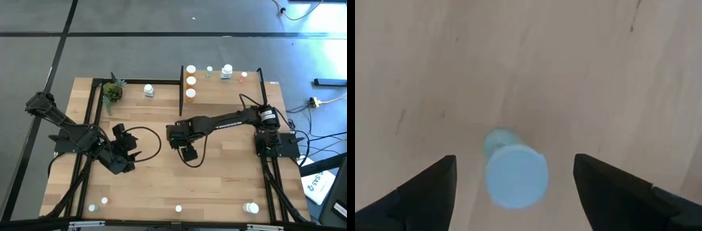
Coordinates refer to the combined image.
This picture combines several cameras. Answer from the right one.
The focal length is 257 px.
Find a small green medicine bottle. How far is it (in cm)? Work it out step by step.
Location: (515, 174)
Endpoints: (484, 168), (547, 167)
Span in pixels = √((547 - 484)² + (168 - 167)²) = 63 px
True span ≈ 2.5 cm
Distance = focal length × true span / span in pixels = 257 × 2.5 / 63 = 10.2 cm
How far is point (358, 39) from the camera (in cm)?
15.0
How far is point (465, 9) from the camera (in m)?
0.152
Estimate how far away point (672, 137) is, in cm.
17.3
